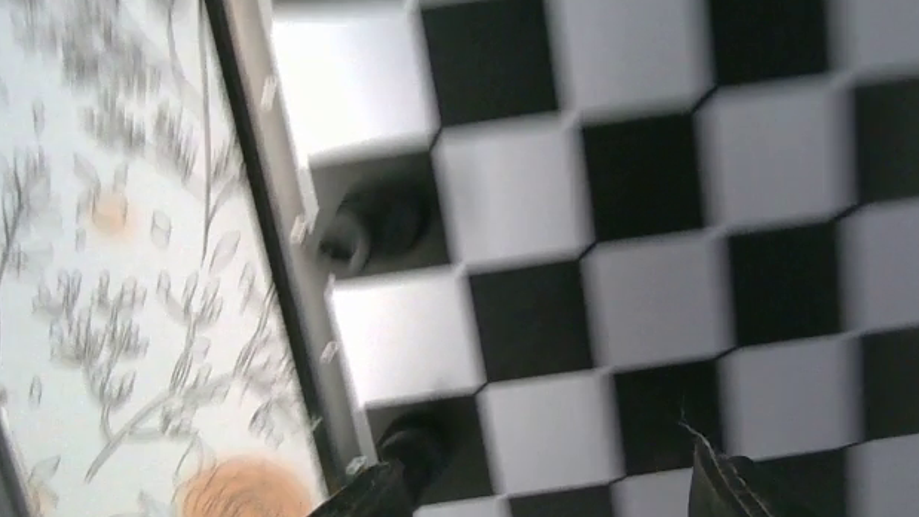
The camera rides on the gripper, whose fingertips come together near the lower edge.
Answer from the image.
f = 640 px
How much should the claw move across and up or down to aim at the chessboard near (787,129)?
About 5.1 cm to the right and 3.7 cm up.
How far must I push the gripper forward so the fingertips line up with the chessboard near (787,129)?
Still 7.9 cm.
